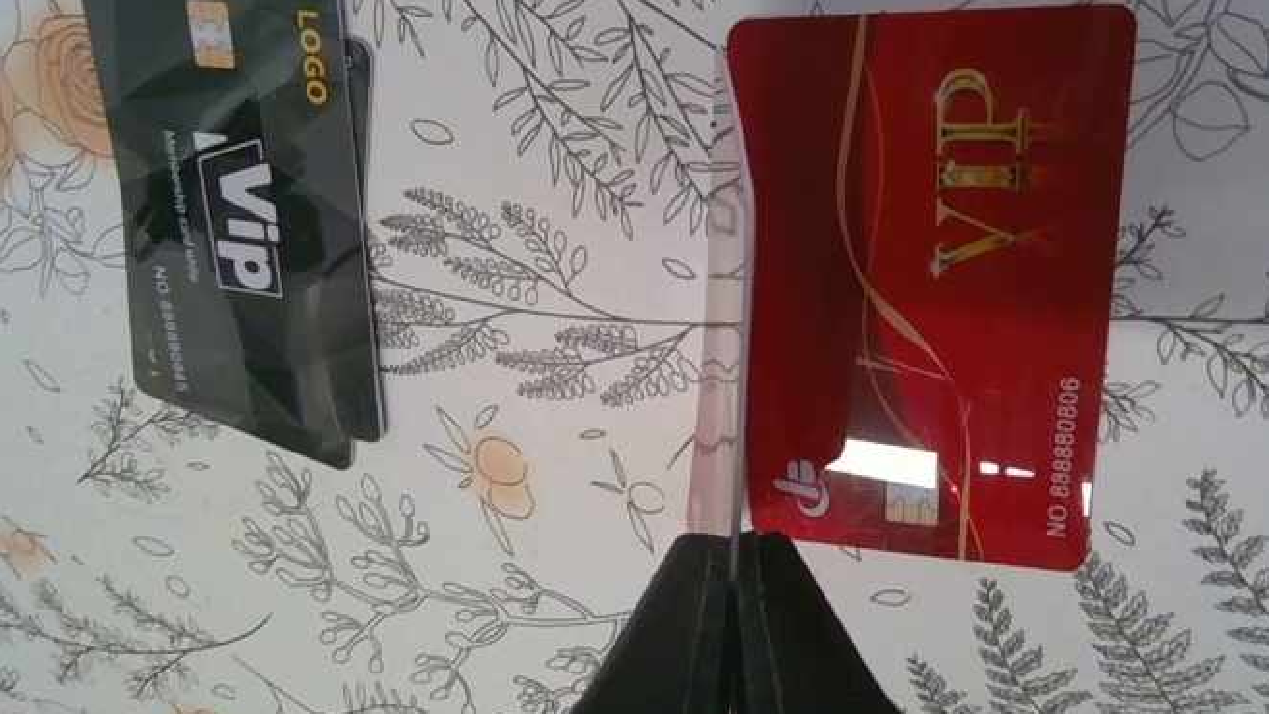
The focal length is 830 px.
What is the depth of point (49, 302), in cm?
17.5
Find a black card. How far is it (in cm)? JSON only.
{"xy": [220, 45], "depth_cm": 14.2}
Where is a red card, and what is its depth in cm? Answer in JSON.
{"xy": [930, 122], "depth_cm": 11.5}
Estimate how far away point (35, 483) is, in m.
0.196
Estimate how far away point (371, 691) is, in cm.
18.7
